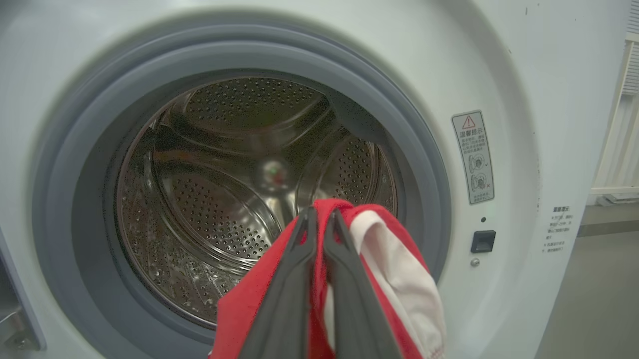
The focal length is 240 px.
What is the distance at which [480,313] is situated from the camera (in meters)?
0.24
